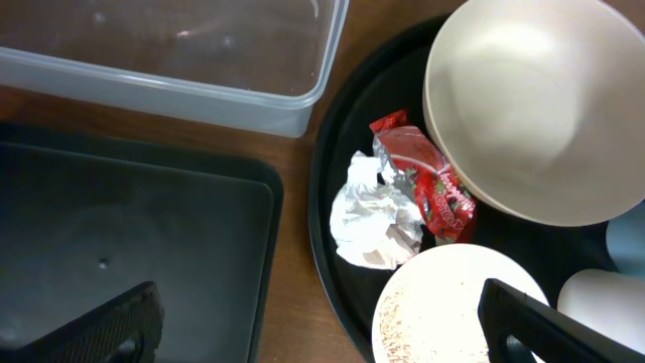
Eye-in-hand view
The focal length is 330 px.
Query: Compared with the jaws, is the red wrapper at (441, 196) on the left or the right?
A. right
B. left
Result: A.
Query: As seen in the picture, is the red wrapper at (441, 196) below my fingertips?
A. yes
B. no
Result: B.
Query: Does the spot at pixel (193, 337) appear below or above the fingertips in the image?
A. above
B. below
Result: B.
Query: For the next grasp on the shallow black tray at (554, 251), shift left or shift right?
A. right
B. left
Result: A.
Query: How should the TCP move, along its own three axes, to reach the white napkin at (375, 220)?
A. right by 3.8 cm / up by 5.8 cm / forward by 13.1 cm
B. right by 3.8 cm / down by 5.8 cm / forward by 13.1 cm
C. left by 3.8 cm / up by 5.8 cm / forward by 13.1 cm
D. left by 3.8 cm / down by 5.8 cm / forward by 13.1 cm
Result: B.
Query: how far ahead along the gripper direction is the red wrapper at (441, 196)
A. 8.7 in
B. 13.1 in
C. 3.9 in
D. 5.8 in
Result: D.
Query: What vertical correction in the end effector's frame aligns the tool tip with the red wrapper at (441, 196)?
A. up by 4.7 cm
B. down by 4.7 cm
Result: B.
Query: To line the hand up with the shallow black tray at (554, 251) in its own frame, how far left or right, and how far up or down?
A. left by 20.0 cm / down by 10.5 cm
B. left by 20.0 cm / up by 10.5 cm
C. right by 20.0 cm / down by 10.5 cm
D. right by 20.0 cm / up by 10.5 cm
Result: C.
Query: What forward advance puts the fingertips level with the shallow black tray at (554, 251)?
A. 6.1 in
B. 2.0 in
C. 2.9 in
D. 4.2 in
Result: A.
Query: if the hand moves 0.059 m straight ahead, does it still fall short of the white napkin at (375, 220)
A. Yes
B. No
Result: A.
